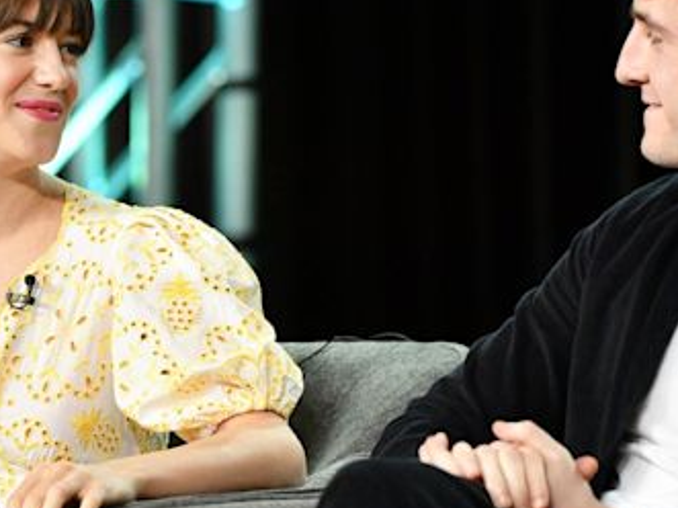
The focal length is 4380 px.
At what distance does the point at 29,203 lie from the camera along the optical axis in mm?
5056

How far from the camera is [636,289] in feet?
14.6

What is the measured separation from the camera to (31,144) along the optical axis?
191 inches

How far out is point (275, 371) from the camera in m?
4.71

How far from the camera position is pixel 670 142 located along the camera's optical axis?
4.35m

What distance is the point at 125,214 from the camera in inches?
195

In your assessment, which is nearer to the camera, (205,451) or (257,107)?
(205,451)

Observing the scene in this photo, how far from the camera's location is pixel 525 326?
15.5 feet

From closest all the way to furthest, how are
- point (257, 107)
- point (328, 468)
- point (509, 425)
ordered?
point (509, 425), point (328, 468), point (257, 107)

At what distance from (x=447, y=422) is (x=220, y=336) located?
26cm

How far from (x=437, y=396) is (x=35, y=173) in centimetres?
62

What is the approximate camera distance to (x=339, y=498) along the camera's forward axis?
11.8ft

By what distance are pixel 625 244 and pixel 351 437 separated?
25.9 inches

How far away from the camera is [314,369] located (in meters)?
5.41

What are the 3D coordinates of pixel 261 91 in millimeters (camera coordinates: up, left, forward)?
(412, 197, 11068)

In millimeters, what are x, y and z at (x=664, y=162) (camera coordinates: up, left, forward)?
(91, -326, 4394)

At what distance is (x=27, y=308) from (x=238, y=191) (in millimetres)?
6445

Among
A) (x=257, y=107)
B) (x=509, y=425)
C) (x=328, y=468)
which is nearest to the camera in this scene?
(x=509, y=425)

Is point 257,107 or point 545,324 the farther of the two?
point 257,107

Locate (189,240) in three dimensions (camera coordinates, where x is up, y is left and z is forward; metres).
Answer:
(0.01, 0.17, 4.86)

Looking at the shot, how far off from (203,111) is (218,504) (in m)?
7.29

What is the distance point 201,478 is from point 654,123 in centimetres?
57

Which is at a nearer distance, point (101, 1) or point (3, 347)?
point (3, 347)
